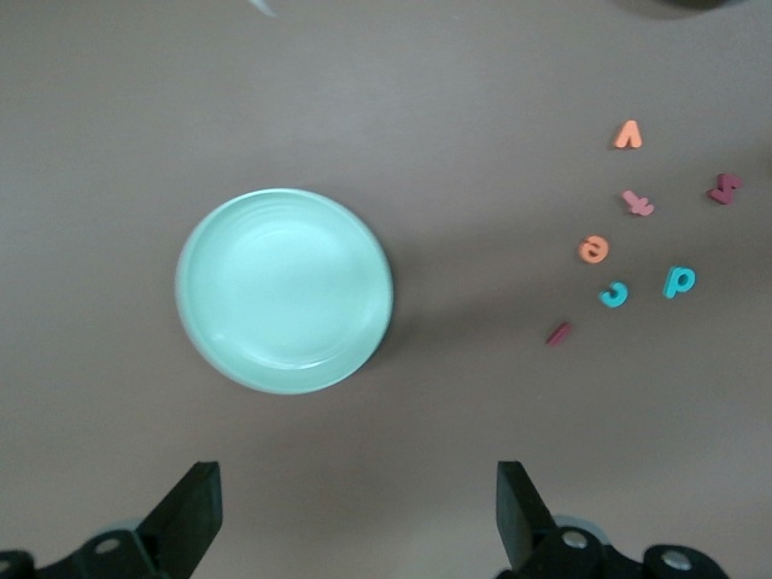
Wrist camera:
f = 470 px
> How wide must the gripper open to fit around the blue plate seen at <285, 290> (cm)?
20.2 centimetres
> From where this photo was taken, how far away is the blue plate seen at <285, 290> (cm)?
45.7 centimetres
